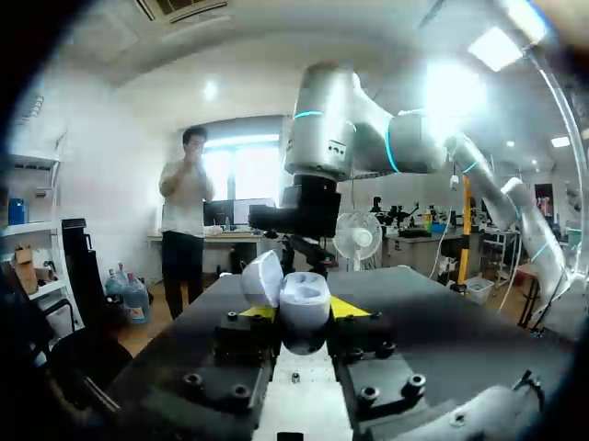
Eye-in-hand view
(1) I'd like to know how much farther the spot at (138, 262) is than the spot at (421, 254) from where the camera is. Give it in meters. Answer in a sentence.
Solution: The front-to-back separation from the spot at (421, 254) back to the spot at (138, 262) is 0.47 meters.
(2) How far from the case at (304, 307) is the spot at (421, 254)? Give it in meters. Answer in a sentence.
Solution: As the crow flies, the spot at (421, 254) to the case at (304, 307) is 1.66 meters.
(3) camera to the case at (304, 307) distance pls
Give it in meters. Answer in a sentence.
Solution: The camera sees the case at (304, 307) at a depth of 0.09 meters.
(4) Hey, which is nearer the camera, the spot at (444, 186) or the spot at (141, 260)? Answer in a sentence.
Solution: In this photo, of the spot at (444, 186) and the spot at (141, 260), the one closer to the camera is the spot at (141, 260).
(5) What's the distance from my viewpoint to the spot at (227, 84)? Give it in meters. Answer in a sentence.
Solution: Along the camera's viewing axis, the spot at (227, 84) is 1.75 meters out.
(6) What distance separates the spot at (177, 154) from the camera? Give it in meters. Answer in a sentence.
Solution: The picture puts the spot at (177, 154) at a depth of 2.64 meters.
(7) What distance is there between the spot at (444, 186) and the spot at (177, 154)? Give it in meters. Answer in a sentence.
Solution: Measured in 3D, the distance from the spot at (444, 186) to the spot at (177, 154) is 4.64 meters.
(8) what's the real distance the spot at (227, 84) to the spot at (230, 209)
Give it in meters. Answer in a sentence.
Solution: The distance separating the spot at (227, 84) and the spot at (230, 209) is roughly 1.65 meters.
